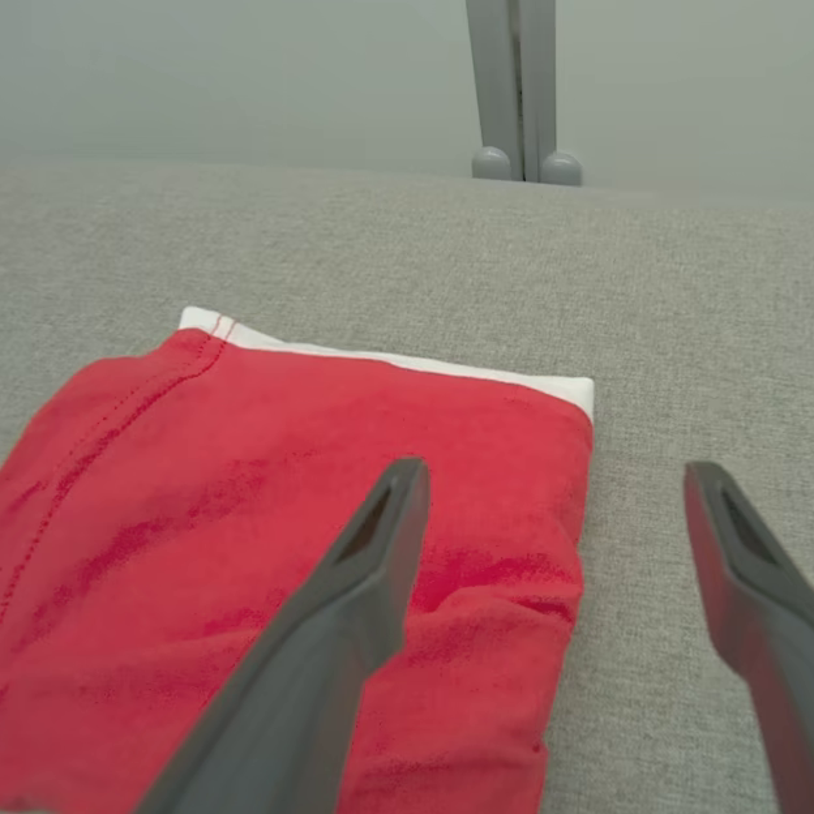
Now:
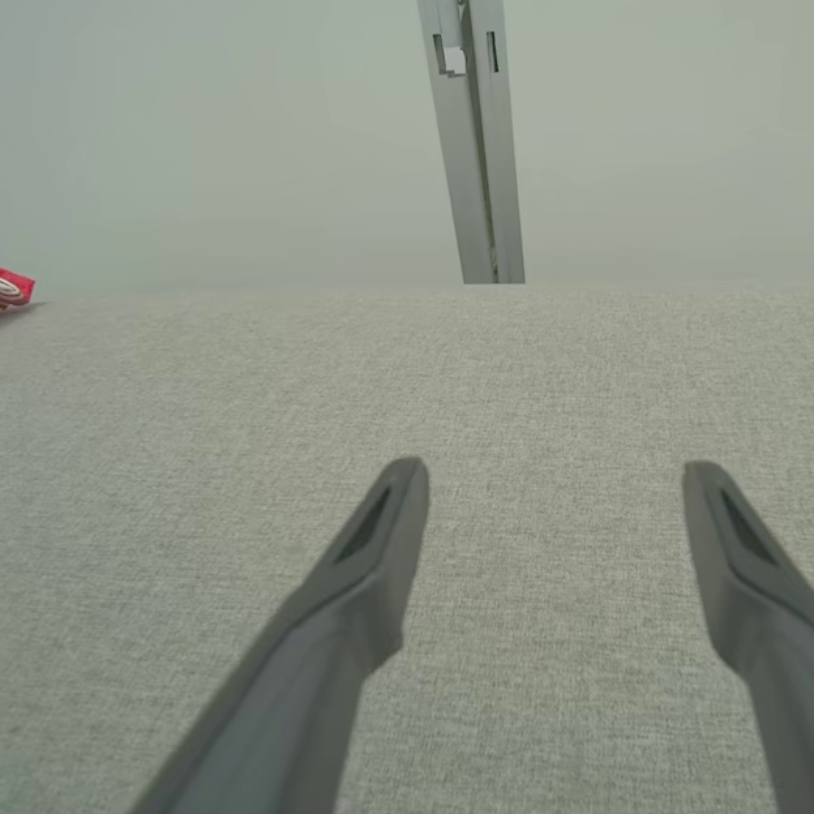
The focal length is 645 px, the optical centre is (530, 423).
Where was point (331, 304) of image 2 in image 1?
[313, 215]
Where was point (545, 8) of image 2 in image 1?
out of view
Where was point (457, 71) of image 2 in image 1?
out of view
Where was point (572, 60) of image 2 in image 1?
out of view
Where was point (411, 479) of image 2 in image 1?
on the gripper
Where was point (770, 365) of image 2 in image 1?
out of view
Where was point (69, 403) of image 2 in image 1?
out of view
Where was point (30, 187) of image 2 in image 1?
out of view
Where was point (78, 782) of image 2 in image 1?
out of view
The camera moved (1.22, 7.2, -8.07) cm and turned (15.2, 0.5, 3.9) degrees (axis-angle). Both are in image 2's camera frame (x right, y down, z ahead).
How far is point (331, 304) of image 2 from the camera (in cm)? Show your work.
Same point in image 1: (313, 215)
Lens distortion: small
Without the rotation = (313, 215) rotated by (-15.2, -0.5, -3.9) degrees = (309, 407)
Disparity in y = 407 - 304 = 103 px
Pixels from centre = 407 - 423 = -16 px
Depth = (focal length * move down - pixels from centre * move ahead) / disparity = (645 * 7.2 - (-16) * (-8.07)) / 103 = (4644 - 129.12) / 103 = 4514.88 / 103 = 43.8 cm
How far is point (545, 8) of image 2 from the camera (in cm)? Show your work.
Same point in image 1: out of view, so can't triangulate
Depth by eye ≈ 60.0 cm
